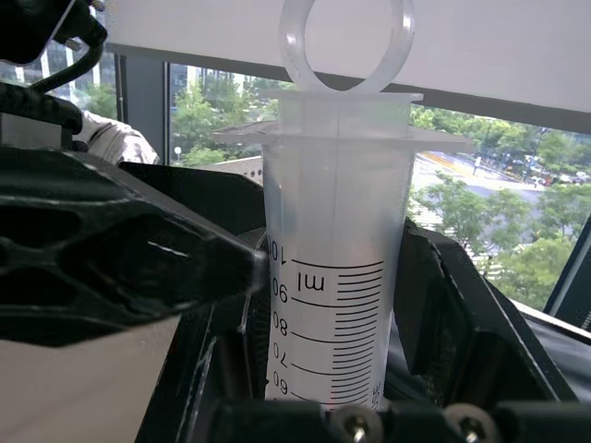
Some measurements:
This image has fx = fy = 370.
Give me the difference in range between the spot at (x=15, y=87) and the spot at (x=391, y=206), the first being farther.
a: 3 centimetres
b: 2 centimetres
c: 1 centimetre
a
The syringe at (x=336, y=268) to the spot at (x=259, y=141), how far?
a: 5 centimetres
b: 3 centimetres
b
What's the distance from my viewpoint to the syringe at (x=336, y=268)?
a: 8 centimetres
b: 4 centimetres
a
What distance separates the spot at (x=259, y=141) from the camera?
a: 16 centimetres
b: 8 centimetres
b
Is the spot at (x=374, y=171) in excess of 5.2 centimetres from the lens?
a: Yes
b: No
a
